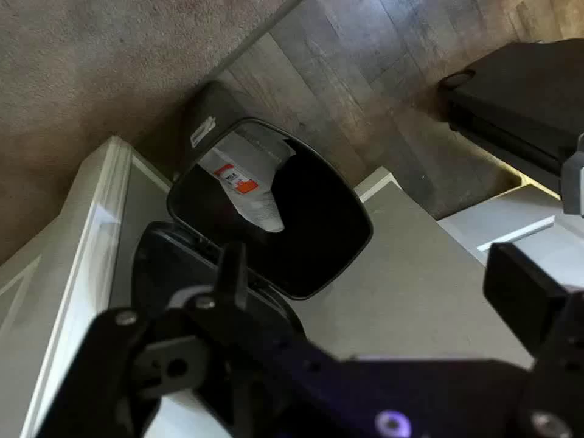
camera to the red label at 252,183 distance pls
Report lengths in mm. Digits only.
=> 1126
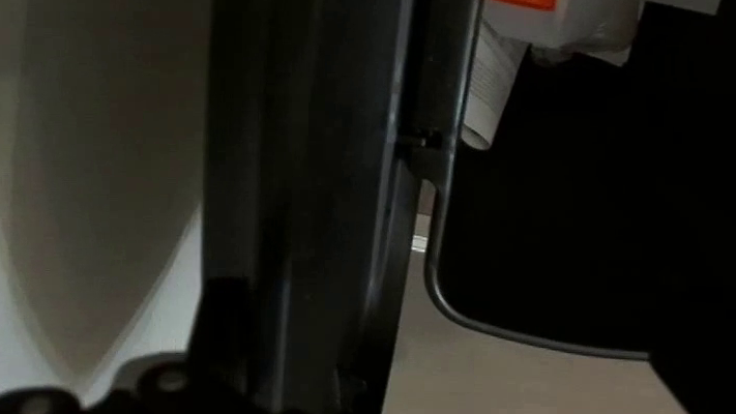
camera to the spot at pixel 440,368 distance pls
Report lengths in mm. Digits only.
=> 810
